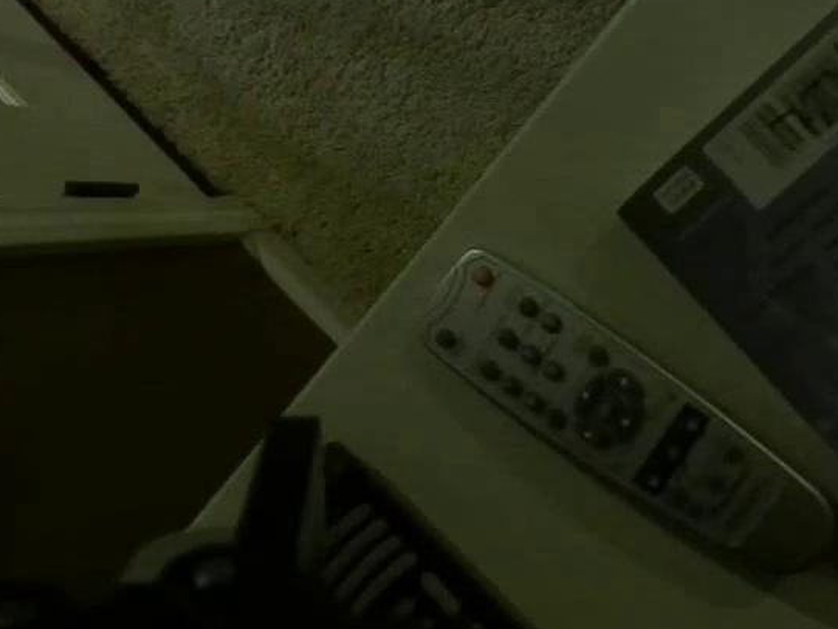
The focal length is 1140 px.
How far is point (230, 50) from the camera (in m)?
1.279
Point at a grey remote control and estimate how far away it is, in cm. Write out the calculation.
Position in the image: (546, 361)
Opposite edges: (440, 285), (815, 559)
Size in pixels = sqrt((815 - 440)^2 + (559 - 285)^2) = 464 px
Real size: about 16.1 cm
Distance from the camera = focal length * real size / size in pixels = 1140 * 16.1 / 464 = 39.6 cm
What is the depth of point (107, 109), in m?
1.270
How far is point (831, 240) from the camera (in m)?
0.368
